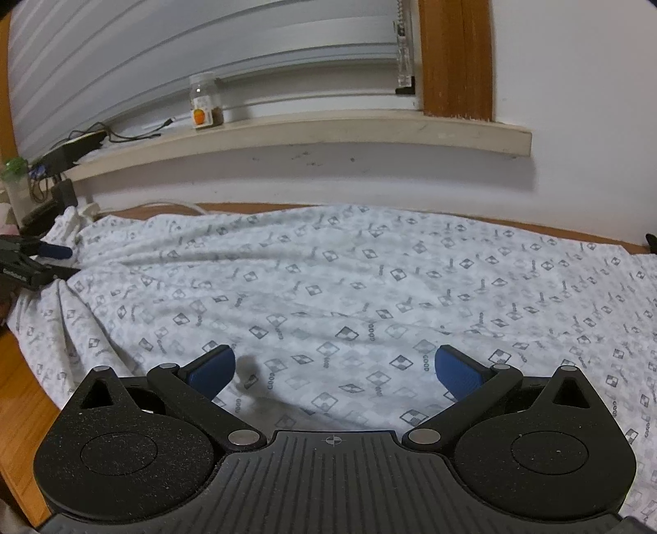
> Say which is more distant from the camera: the spot at pixel <215, 388> or the spot at pixel <324, 345>.
[a] the spot at pixel <215, 388>
[b] the spot at pixel <324, 345>
b
> Calculate the distance from the spot at pixel <180, 189> to the spot at pixel <177, 174>. In meters, please.
0.022 m
> Which object has the greater depth, the spot at pixel <180, 189> or the spot at pixel <504, 58>?
[a] the spot at pixel <504, 58>
[b] the spot at pixel <180, 189>
b
> The spot at pixel <557, 360> — depth?
[a] 0.057 m
[b] 0.037 m
[c] 0.089 m
[d] 0.138 m
d
> i need the depth for the spot at pixel <210, 208>
[a] 0.245 m
[b] 0.154 m
[c] 0.388 m
[d] 0.097 m
c
